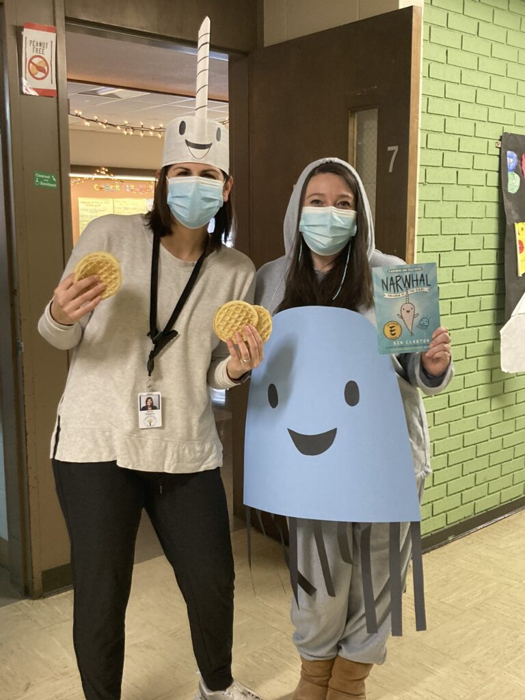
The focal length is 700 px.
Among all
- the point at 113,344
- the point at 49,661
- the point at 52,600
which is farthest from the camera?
the point at 52,600

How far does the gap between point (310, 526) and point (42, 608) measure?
144cm

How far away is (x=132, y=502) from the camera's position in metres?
1.77

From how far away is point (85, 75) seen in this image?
6.15 m

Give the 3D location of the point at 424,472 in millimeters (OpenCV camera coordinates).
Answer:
(443, 333, 1914)

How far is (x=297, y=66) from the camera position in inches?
116

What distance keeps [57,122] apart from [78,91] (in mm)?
4583

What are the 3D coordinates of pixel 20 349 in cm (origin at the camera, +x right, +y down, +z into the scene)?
(-94, 0, 273)

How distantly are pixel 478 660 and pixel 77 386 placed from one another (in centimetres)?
170

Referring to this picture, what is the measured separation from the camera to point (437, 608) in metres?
2.79

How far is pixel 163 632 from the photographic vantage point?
2.60m

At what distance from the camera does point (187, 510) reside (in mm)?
1822

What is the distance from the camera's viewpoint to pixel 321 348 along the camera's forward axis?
5.85 ft

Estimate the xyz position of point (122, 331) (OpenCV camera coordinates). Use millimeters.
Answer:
(-346, -46, 1728)

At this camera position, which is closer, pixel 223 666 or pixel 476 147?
pixel 223 666

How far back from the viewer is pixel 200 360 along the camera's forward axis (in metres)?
1.78

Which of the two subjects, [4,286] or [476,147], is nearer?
[4,286]

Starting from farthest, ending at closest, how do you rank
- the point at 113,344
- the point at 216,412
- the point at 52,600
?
1. the point at 216,412
2. the point at 52,600
3. the point at 113,344

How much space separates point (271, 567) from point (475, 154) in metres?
2.12

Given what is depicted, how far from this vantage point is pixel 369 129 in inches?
108

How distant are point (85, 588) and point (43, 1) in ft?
6.87

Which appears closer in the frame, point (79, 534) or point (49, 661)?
point (79, 534)

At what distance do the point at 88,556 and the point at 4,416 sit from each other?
4.24ft
